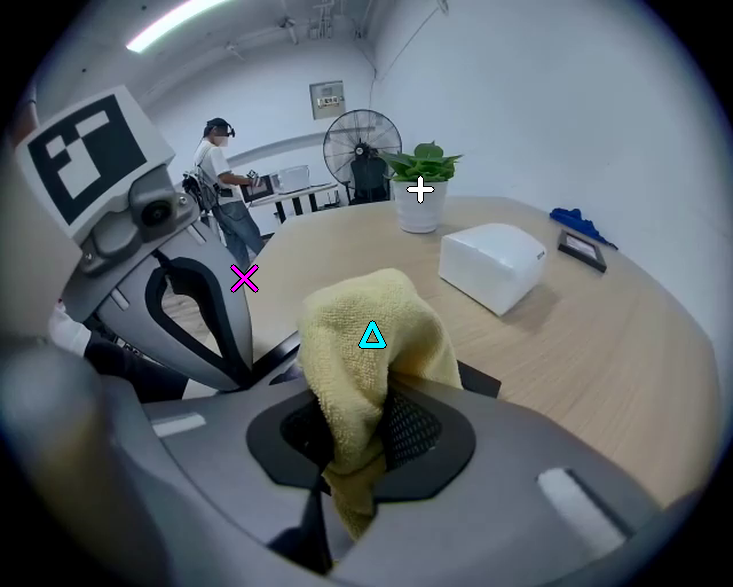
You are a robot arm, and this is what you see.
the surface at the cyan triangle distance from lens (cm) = 8.0
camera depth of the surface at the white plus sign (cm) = 26.3
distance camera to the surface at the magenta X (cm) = 26.1
